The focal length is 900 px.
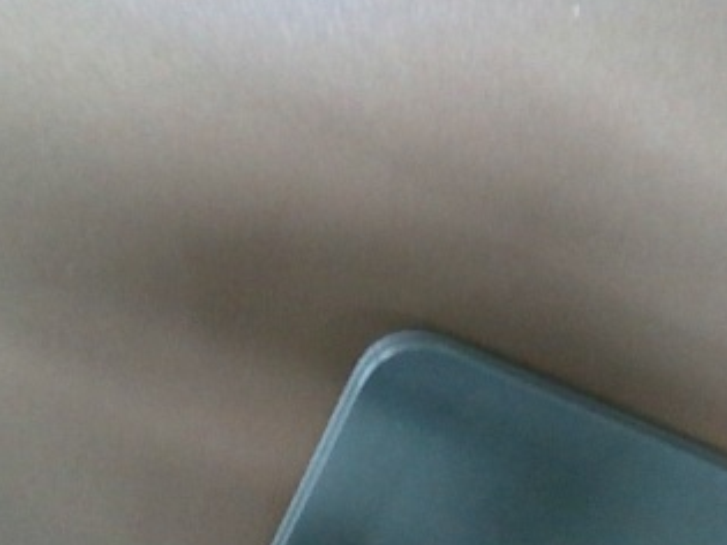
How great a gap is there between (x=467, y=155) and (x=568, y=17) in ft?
0.076

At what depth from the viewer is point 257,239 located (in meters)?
0.136

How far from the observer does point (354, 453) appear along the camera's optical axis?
0.464 feet

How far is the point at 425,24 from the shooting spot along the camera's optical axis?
0.129 metres

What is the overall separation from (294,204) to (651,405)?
2.61 inches

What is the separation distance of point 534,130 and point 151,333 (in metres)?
0.065

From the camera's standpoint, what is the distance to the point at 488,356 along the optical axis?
0.456 ft

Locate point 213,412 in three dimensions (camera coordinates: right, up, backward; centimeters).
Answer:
(-2.4, -2.3, -14.3)

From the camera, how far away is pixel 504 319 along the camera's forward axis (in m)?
0.140

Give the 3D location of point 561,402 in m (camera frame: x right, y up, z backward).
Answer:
(0.032, -0.021, -0.141)

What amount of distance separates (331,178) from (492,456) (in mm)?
51

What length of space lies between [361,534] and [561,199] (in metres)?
0.063

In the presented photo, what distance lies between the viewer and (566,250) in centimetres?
13.7

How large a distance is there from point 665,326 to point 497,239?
3.1 cm

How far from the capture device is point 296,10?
0.128 metres

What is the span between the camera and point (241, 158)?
133 millimetres

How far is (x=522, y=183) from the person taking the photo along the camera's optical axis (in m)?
0.135

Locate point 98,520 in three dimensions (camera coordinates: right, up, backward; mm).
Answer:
(-45, -42, -147)
